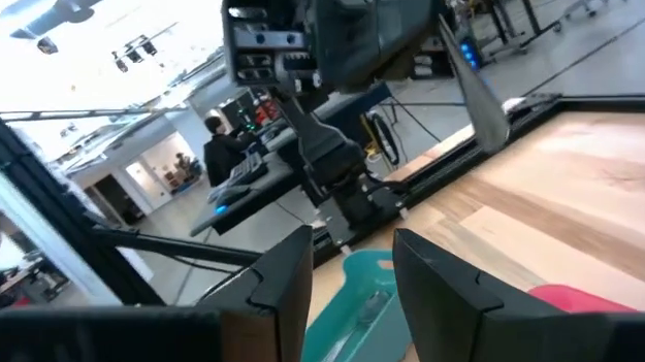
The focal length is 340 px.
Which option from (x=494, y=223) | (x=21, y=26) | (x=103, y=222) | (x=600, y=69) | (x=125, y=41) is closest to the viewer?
(x=494, y=223)

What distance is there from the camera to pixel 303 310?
0.090 m

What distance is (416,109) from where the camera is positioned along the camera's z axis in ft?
14.035

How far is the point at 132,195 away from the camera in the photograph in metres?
4.037

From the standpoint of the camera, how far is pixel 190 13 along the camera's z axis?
3.539 meters

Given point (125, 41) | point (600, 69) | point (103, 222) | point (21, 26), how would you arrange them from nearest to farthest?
1. point (103, 222)
2. point (600, 69)
3. point (21, 26)
4. point (125, 41)

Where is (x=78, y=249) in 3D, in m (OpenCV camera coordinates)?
(-0.349, 0.098, 0.478)

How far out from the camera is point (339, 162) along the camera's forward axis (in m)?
0.498

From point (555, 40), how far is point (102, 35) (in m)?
4.856

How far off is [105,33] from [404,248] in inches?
171.11

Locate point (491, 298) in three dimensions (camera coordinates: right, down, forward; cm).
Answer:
(3.1, 2.2, 6.2)

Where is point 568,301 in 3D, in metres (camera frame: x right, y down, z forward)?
(0.149, 0.073, 0.201)

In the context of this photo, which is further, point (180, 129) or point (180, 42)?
point (180, 129)

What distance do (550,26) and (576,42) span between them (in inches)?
35.73

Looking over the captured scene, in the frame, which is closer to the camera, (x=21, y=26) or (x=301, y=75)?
(x=301, y=75)

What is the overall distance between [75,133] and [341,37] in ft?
14.612

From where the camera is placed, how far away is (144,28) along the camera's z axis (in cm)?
352.3

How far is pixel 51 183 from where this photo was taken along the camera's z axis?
0.457m

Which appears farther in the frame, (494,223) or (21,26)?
(21,26)

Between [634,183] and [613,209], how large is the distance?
0.147 ft

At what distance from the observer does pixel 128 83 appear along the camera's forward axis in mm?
3661

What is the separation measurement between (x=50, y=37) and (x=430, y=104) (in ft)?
13.171

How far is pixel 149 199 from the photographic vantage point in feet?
13.449
